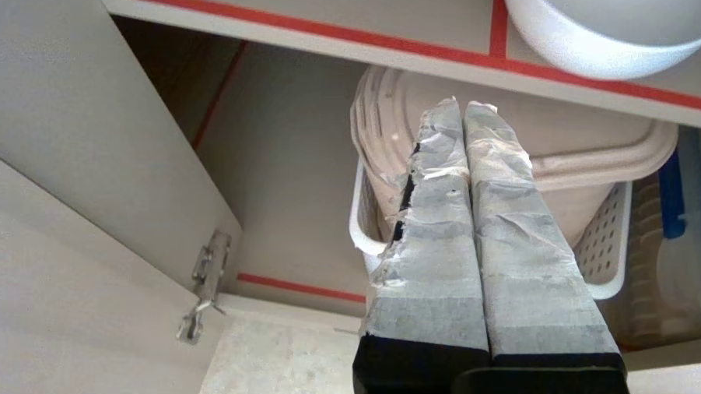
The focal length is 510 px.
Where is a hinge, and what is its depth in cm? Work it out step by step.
Location: (212, 258)
Opposite edges: (192, 343), (221, 233)
Apparent size = √((221 - 192)² + (343 - 233)²) = 114 px
Physical size ≈ 11.5 cm
Depth = focal length · physical size / apparent size = 510 · 11.5 / 114 = 51.4 cm
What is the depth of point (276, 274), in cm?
62.9
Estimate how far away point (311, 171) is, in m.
0.698
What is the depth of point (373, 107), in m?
0.394
